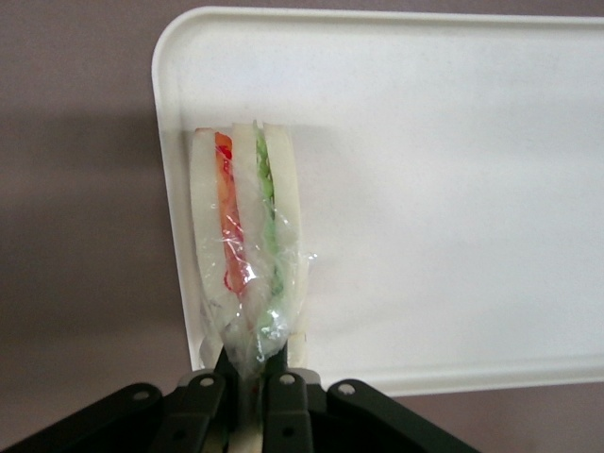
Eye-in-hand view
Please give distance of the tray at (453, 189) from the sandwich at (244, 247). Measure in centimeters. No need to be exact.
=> 16
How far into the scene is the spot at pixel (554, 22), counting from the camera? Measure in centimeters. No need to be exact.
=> 21
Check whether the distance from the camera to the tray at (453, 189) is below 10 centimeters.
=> Nope
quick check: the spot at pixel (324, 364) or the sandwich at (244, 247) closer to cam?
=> sandwich at (244, 247)
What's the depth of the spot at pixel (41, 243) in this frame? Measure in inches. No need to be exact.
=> 9
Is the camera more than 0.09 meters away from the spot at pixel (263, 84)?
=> Yep
